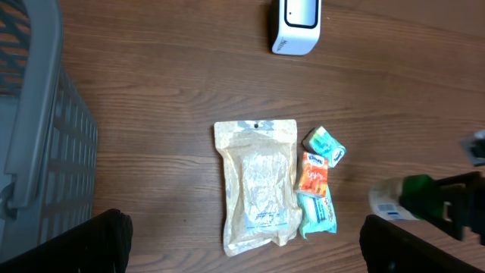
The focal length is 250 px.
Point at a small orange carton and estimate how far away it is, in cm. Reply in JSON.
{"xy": [314, 183], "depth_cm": 43.7}
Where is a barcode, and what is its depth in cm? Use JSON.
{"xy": [383, 207], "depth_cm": 39.2}
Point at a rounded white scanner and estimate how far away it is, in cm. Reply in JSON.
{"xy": [295, 14], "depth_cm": 46.7}
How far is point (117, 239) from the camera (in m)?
0.09
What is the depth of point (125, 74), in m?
0.43
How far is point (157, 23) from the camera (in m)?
0.47
